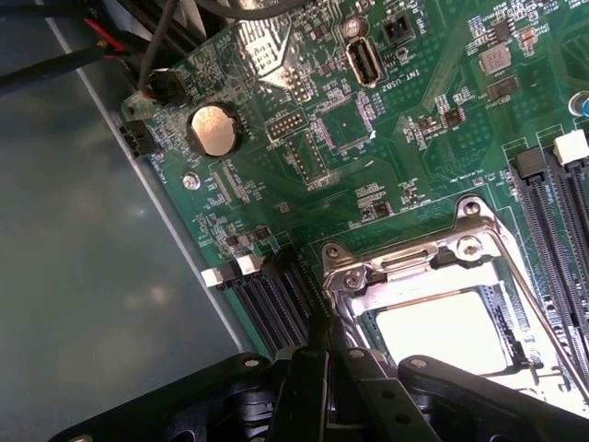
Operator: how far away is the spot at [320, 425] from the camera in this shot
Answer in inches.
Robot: 2.9 inches
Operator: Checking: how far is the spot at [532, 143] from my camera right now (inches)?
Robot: 4.5 inches
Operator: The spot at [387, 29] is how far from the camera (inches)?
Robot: 4.3 inches
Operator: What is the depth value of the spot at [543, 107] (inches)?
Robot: 4.4 inches
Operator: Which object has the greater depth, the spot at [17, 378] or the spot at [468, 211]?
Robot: The spot at [468, 211]
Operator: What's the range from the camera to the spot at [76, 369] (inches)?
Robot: 4.5 inches
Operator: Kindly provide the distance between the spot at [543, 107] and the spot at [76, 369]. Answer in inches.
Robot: 6.6 inches
